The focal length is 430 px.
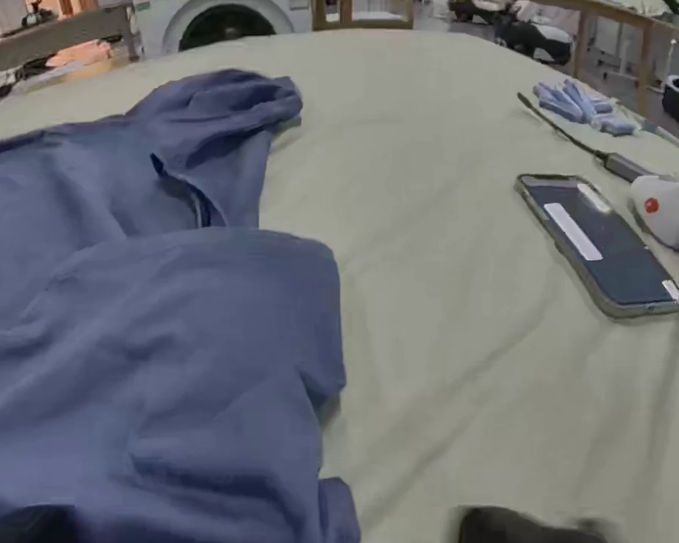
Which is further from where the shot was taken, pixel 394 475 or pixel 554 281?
pixel 554 281

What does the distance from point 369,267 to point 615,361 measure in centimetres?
14.0

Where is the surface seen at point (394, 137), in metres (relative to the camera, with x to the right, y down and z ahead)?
(0.053, -0.122, 0.382)

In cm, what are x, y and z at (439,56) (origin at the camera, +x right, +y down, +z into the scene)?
(19.5, -39.8, 72.5)

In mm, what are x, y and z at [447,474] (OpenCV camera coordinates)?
(42, 73, 143)

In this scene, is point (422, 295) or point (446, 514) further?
point (422, 295)

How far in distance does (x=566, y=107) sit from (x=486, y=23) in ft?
20.75

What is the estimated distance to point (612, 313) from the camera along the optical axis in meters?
0.21

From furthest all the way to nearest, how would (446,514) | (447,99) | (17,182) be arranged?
(447,99), (17,182), (446,514)

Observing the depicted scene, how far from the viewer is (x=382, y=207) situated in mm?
282

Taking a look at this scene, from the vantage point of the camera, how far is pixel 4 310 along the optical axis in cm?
19.5

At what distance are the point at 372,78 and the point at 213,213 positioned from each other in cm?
40.5

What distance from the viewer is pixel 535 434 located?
0.511 ft

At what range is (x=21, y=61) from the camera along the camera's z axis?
120.2 centimetres

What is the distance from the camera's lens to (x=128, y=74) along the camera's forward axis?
763 mm

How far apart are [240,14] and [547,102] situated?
3.766 ft

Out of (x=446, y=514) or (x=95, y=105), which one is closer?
(x=446, y=514)

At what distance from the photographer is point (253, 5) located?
1.24 metres

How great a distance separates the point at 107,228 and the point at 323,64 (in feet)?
1.69

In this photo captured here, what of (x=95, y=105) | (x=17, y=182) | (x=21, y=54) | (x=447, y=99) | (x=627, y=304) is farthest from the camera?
(x=21, y=54)

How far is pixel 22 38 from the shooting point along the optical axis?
108.3cm

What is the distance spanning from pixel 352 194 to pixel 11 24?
7.00 metres

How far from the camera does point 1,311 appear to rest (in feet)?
0.64
